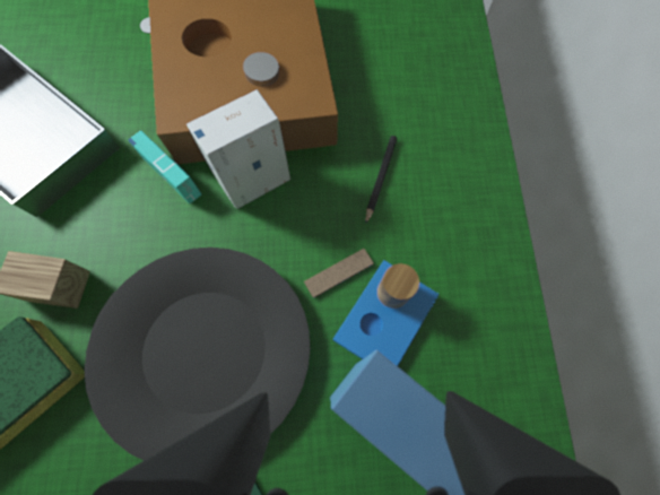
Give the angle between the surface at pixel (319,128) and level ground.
about 90°
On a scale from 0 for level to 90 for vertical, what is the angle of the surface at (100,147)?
about 90°
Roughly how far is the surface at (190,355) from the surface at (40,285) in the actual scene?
about 5.0 in
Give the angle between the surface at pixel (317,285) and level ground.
about 1°
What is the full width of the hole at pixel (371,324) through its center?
about 0.8 in
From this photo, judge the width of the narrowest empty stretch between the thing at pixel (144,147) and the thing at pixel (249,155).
about 0.8 in
